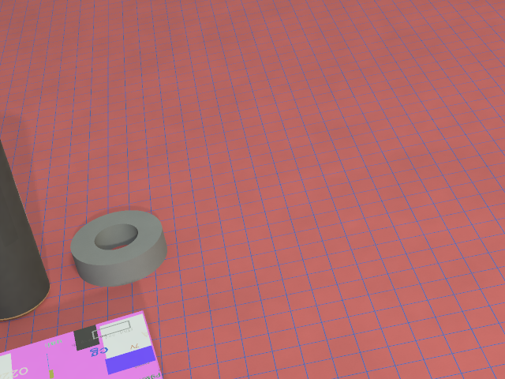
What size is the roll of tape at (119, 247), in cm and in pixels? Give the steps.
Real span ≈ 6.4 cm
Opposite edges: (74, 261), (163, 235)
Apparent span = √((163 - 74)² + (261 - 235)²) = 93 px
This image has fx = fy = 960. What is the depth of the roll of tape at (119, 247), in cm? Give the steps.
Depth = focal length · real span / apparent span = 960 · 6.4 / 93 = 66.1 cm
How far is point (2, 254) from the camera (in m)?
0.629
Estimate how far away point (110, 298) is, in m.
0.662
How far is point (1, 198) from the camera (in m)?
0.615
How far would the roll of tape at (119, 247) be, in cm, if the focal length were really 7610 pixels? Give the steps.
Depth = focal length · real span / apparent span = 7610 · 6.4 / 93 = 523.7 cm
